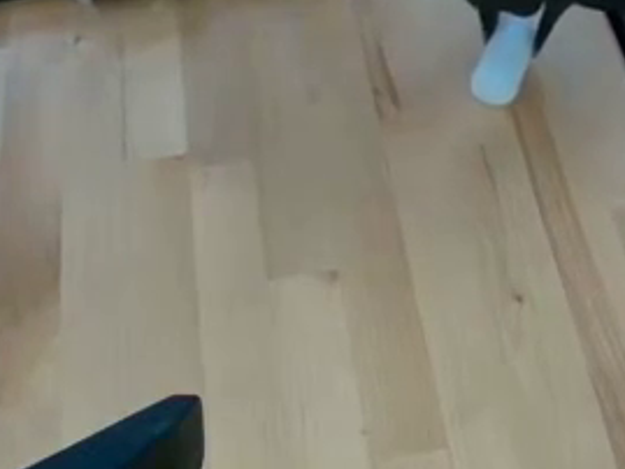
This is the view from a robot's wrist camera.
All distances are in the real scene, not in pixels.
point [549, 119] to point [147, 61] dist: 12.4 inches.
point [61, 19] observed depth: 25.6 inches.
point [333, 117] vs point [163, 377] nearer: Point [163, 377].
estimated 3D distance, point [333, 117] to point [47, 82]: 9.1 inches.
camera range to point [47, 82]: 24.3 inches.
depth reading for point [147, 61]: 24.3 inches.
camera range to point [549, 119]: 21.3 inches.
